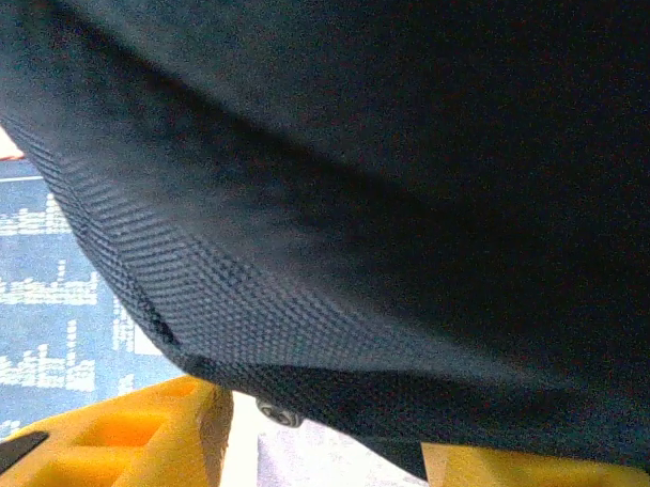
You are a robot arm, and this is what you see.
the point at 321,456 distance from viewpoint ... 142 mm
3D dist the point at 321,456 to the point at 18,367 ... 127 mm
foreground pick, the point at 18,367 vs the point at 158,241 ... the point at 158,241
